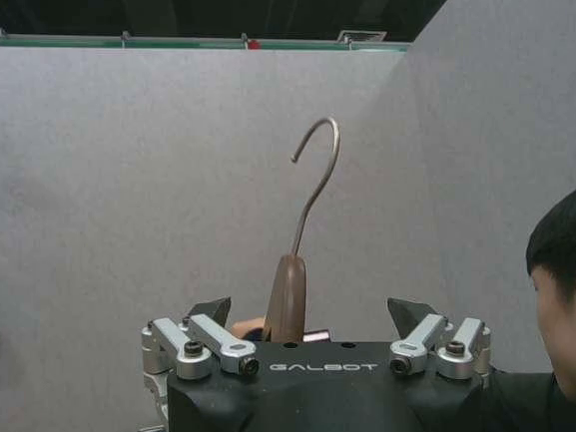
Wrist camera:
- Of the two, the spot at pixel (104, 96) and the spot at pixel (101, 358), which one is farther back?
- The spot at pixel (104, 96)
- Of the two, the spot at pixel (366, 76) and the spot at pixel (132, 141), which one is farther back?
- The spot at pixel (366, 76)
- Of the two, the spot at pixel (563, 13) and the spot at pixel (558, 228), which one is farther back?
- The spot at pixel (563, 13)
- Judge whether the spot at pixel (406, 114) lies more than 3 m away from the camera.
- No
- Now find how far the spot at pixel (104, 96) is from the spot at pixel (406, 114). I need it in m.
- ~1.19 m
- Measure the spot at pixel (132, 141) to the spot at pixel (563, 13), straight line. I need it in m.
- ~1.30 m
